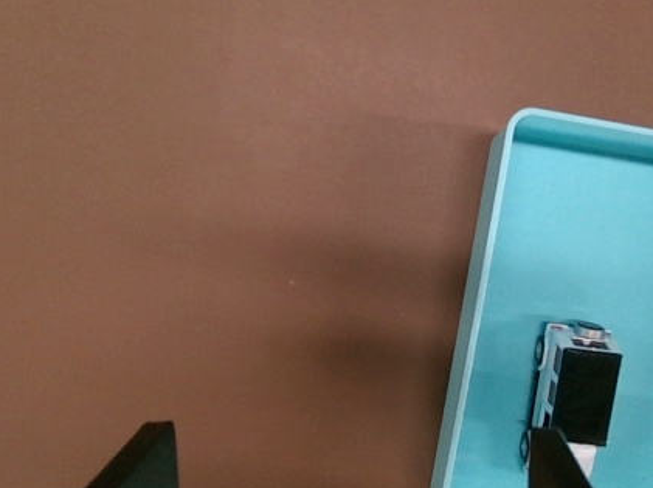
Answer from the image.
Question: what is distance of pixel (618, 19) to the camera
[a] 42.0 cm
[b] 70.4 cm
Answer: [a] 42.0 cm

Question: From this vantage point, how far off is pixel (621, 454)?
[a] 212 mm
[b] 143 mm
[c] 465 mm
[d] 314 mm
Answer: [c] 465 mm

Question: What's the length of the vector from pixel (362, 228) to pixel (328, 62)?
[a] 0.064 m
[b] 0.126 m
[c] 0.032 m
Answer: [b] 0.126 m

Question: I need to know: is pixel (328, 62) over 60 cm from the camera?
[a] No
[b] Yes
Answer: [a] No

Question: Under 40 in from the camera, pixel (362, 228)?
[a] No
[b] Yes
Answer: [b] Yes

